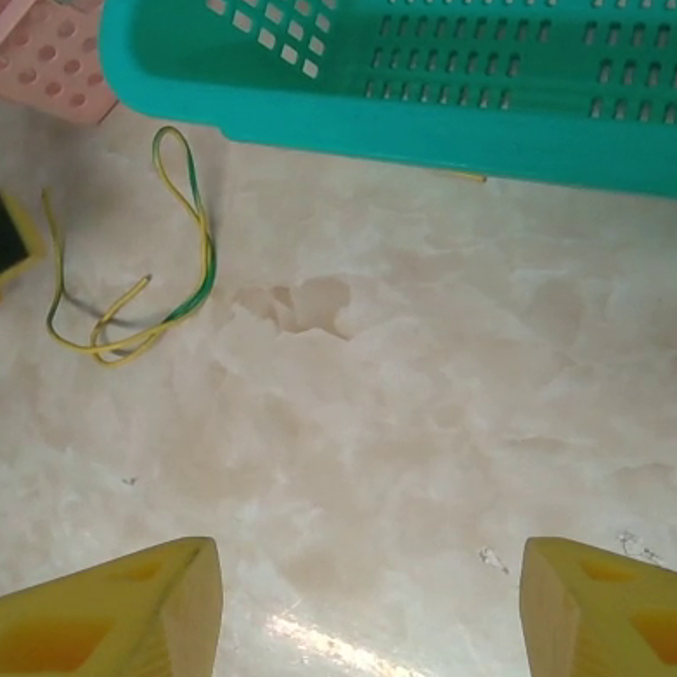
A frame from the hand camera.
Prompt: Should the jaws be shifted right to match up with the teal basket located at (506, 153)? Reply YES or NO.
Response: YES

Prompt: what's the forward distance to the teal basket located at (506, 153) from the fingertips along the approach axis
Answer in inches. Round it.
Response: 4 inches ahead.

